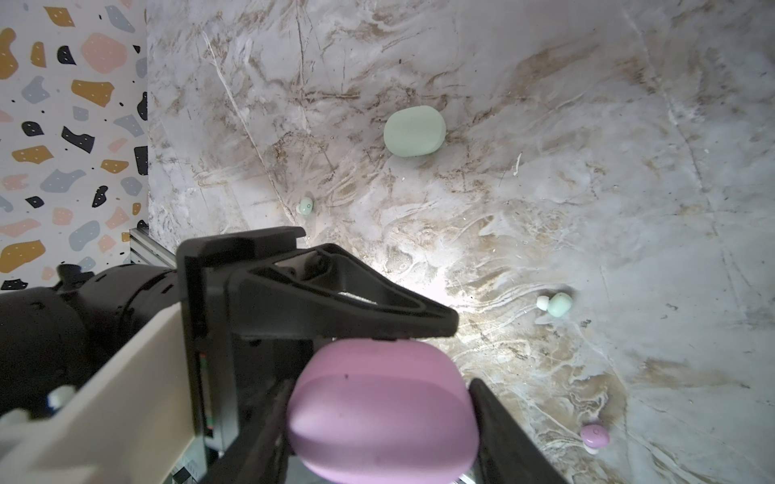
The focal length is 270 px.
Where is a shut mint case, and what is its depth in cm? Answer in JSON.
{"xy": [414, 131], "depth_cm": 25.7}
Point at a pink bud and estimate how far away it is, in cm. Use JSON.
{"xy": [594, 437], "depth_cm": 24.3}
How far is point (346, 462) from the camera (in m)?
0.077
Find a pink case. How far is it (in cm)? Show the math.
Position in the image: (382, 406)
Endpoints: (286, 411), (473, 411)
Apparent size = 473 − 286 = 187 px
True size ≈ 5.5 cm
Depth = focal length × true size ÷ apparent size = 270 × 5.5 ÷ 187 = 7.9 cm
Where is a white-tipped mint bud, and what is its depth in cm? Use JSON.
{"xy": [555, 305], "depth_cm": 23.8}
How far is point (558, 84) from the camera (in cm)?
22.2
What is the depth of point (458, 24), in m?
0.248
